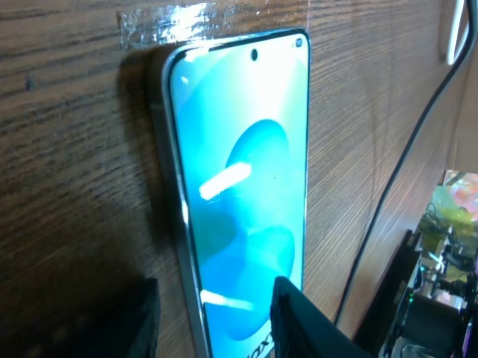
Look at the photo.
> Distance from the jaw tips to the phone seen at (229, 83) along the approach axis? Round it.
2 cm
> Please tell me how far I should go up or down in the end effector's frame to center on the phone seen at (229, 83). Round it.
up by 6 cm
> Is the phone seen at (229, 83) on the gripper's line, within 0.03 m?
no
